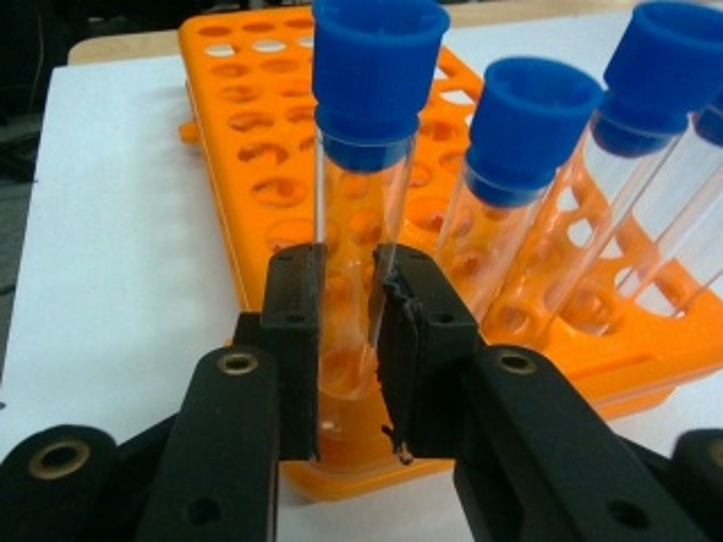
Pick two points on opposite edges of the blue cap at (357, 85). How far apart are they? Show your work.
Actual size ≈ 1.4 cm
Endpoints: (312, 85), (430, 85)
Size in the image = 430 - 312 = 118 px
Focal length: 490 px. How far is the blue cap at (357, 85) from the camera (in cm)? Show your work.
Depth = focal length · actual size / size in the image = 490 · 1.4 / 118 = 5.8 cm
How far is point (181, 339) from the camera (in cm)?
18.1
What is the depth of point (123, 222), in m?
0.223
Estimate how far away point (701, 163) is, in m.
0.092
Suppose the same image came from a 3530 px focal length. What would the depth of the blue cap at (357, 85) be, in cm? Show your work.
Depth = focal length · actual size / size in the image = 3530 · 1.4 / 118 = 41.9 cm
